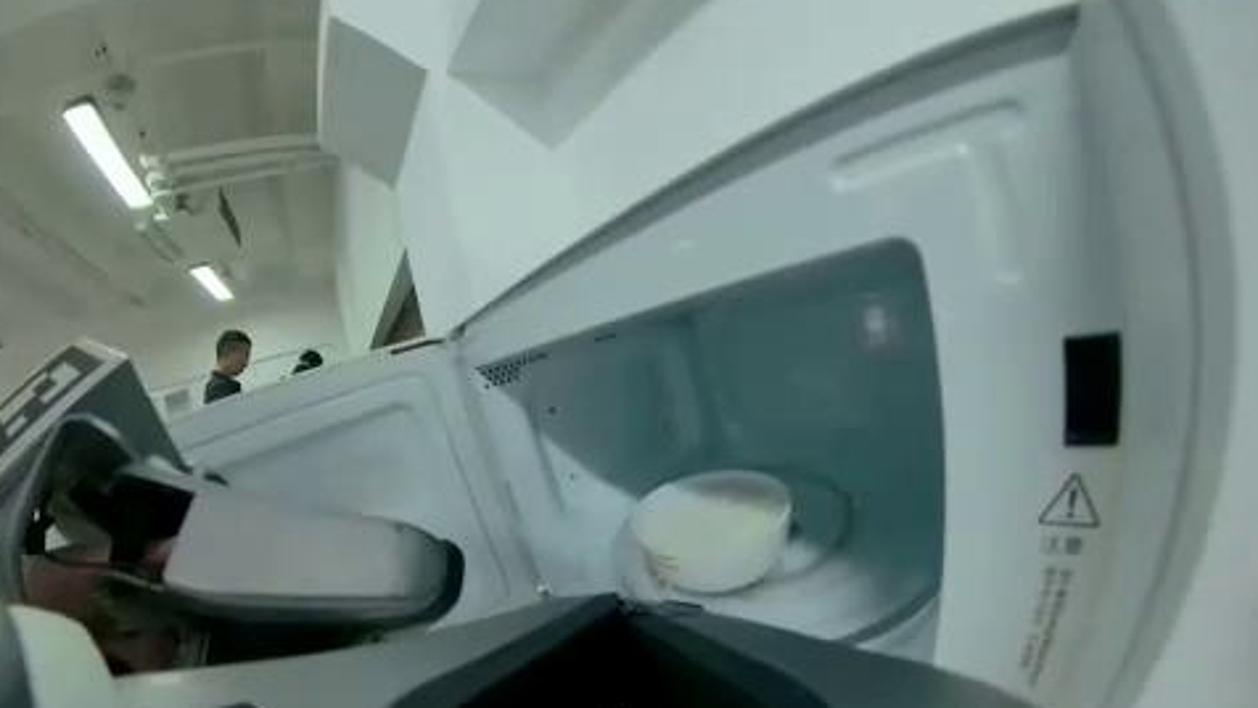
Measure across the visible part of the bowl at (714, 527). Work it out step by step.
Physical size ~ 9.1 cm
Edge pixels: (630, 532), (788, 532)
Size in the image = 788 - 630 = 158 px
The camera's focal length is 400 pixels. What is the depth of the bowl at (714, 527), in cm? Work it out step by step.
Depth = focal length * physical size / size in the image = 400 * 9.1 / 158 = 23.0 cm
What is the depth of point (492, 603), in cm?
29.4
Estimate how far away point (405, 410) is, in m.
0.263
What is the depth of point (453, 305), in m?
0.600
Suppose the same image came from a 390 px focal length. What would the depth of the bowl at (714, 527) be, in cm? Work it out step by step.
Depth = focal length * physical size / size in the image = 390 * 9.1 / 158 = 22.5 cm
